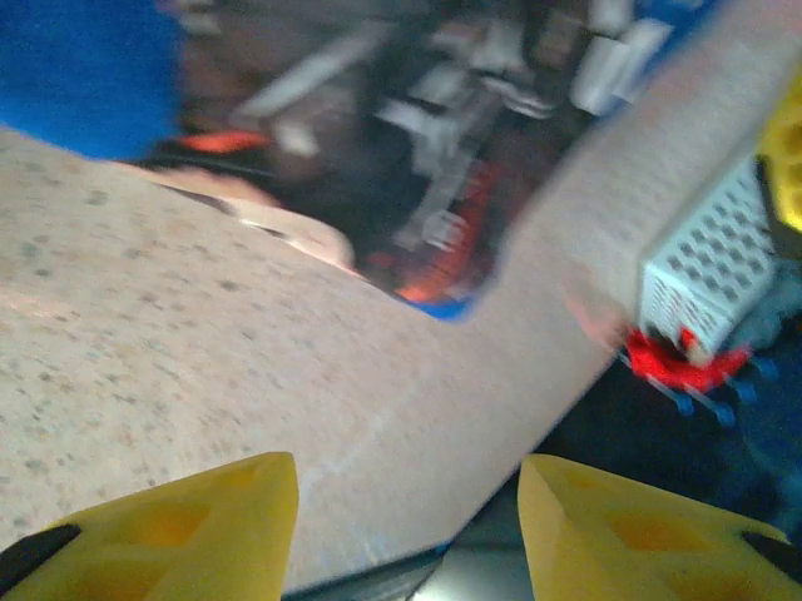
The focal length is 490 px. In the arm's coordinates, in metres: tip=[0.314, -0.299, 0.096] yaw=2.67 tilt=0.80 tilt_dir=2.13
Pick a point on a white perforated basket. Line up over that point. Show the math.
White perforated basket: at (706, 276)
Going straight down, the gripper lands at: (210, 254)
Gap right in the image ≈ 0.339 m
Gap up in the image ≈ -0.192 m
Image right, in the arm's axes = (cos(yaw), sin(yaw)) = (cos(2.67), sin(2.67)) = (-0.891, 0.454)
Image up, in the arm's axes = (-sin(yaw), cos(yaw)) = (-0.454, -0.891)
Move = gap right × image right + gap up × image up = 0.339 × (-0.891, 0.454) + (-0.192) × (-0.454, -0.891) = (-0.215, 0.325) m
Goal = tip + move = (0.314, -0.299) + (-0.215, 0.325) = (0.099, 0.026) m
Distance to move = √((-0.215)² + 0.325²) = 0.390 m
Lined up before the move (within 0.02 m)? 0.390 ≥ 0.02, so no
